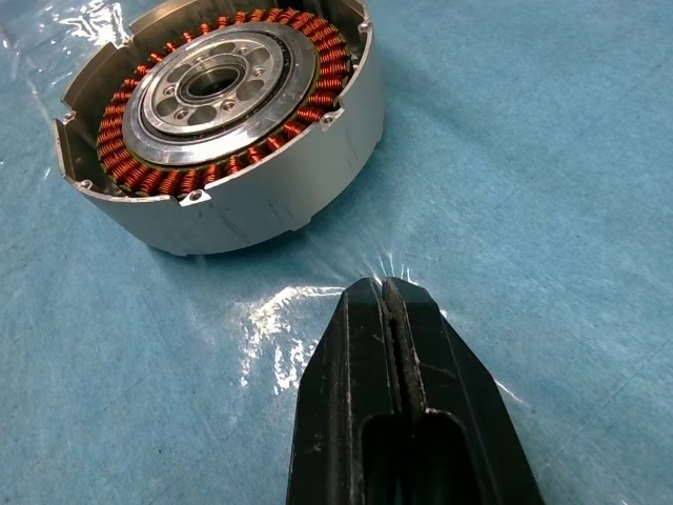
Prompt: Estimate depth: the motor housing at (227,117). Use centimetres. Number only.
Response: 11.4

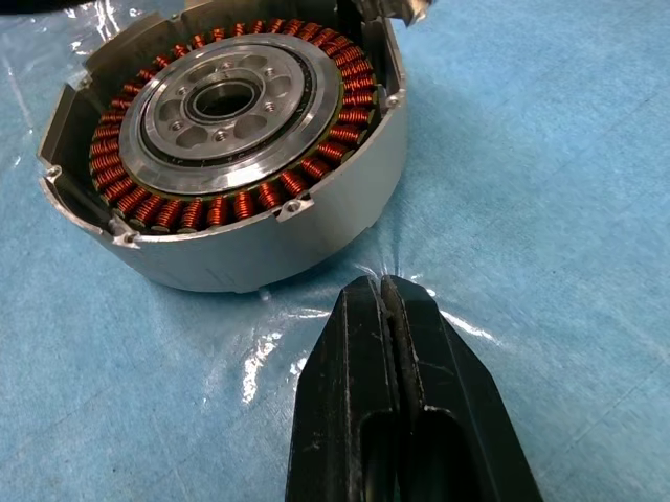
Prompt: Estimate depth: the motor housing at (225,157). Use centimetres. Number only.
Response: 9.8

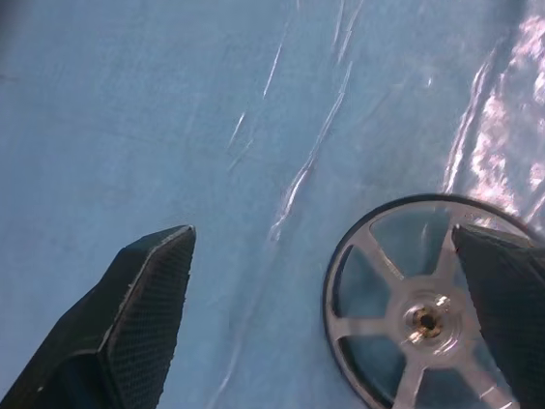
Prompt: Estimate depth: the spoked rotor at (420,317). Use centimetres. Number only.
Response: 14.4

